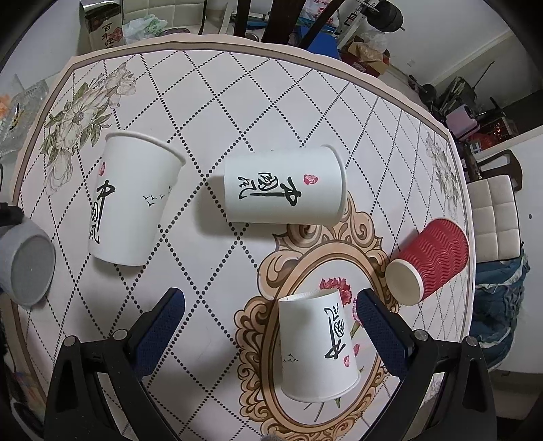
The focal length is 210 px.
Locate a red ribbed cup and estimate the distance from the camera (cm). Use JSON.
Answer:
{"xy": [427, 257], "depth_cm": 18.6}

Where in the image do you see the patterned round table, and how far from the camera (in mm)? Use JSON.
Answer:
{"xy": [237, 101], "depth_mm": 209}

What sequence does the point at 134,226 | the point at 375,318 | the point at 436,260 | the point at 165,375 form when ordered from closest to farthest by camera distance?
the point at 375,318 < the point at 134,226 < the point at 165,375 < the point at 436,260

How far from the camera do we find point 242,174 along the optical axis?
0.141m

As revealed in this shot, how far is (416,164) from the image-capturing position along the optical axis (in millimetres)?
290

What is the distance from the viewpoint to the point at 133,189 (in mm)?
116

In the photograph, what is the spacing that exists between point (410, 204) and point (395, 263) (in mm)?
121

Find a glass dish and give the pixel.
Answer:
(17, 112)

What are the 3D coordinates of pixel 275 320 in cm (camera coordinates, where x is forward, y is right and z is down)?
(19.0, 0.5, 8.7)

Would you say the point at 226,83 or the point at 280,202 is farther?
the point at 226,83

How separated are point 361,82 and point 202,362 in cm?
47.0

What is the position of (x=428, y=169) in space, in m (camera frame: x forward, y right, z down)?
(0.302, 0.300, -0.117)

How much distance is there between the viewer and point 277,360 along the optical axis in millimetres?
185

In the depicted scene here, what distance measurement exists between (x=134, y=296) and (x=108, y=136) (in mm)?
139

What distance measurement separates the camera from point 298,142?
0.222m

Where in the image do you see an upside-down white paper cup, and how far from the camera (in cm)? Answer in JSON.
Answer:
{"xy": [315, 343], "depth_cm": 13.9}

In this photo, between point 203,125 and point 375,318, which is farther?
point 203,125

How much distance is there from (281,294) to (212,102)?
222mm

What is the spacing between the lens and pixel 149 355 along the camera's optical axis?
0.224ft

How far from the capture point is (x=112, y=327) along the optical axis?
0.144 metres

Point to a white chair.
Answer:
(499, 217)

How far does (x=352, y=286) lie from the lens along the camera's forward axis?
0.219 m
